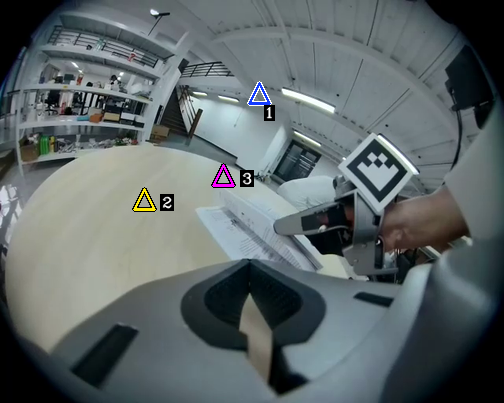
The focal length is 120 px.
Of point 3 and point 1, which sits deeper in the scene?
Probably point 1.
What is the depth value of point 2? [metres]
About 0.20 m from the camera.
